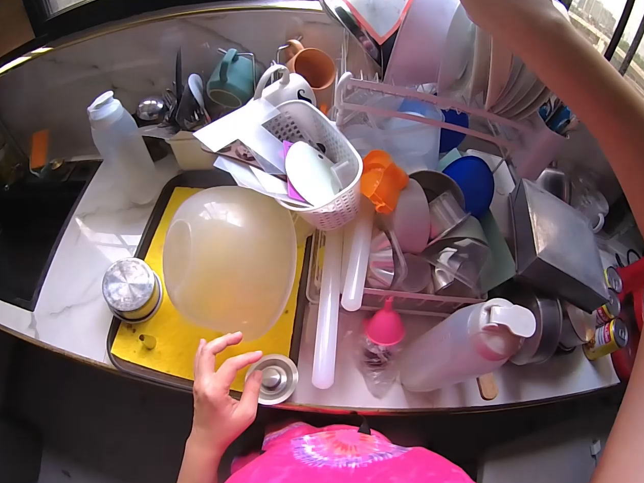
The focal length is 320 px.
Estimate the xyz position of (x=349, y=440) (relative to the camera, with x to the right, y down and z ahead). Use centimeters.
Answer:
(3.8, 23.9, 32.6)

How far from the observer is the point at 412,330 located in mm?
561

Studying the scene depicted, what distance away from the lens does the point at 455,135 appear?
0.590m

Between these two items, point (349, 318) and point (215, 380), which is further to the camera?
point (349, 318)

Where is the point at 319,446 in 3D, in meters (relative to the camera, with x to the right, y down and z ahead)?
(0.001, 0.236, 0.309)

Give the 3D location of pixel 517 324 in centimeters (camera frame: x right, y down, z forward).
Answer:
(20.3, 8.0, 27.0)

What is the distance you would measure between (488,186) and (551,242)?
152mm

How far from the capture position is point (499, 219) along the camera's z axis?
51.7 centimetres

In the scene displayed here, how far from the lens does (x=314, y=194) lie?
1.287 ft

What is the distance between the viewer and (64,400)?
2.574 ft

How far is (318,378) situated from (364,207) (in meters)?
0.254

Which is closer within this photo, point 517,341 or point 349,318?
point 517,341

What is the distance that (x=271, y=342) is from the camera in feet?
1.628

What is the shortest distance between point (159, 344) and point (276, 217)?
31.0cm

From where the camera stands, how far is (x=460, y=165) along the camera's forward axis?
1.858 ft

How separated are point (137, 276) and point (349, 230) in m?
0.366

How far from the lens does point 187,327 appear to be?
487mm

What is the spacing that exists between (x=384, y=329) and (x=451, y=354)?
135mm

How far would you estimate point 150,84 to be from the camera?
580 mm

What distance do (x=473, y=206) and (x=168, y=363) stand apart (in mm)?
597
